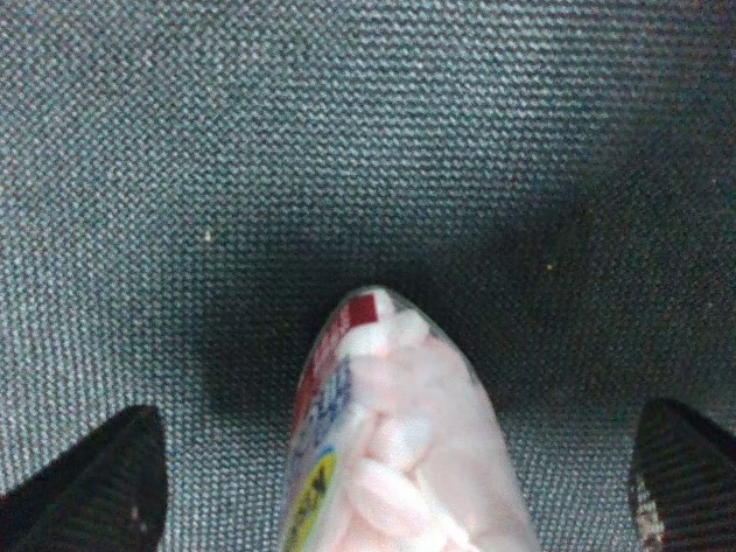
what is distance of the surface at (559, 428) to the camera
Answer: 15.3 centimeters
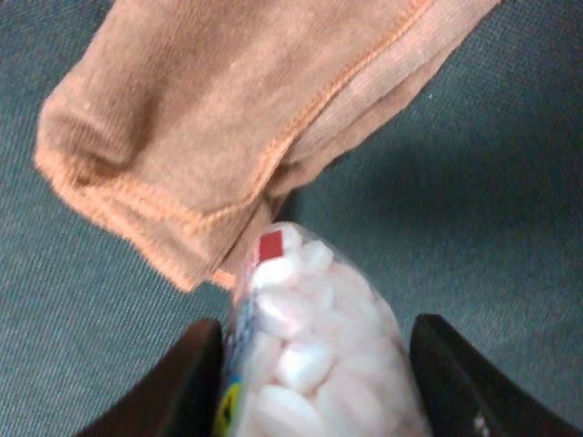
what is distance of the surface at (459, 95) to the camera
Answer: 21.5 centimeters
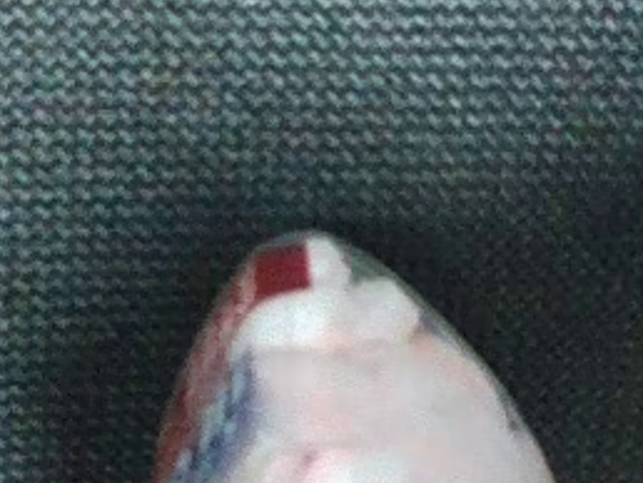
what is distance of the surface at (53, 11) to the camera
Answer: 13.8 centimeters
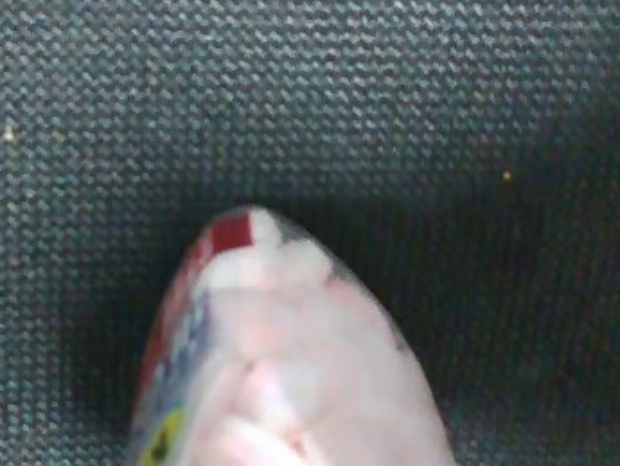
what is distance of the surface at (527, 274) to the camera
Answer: 15.2 centimeters
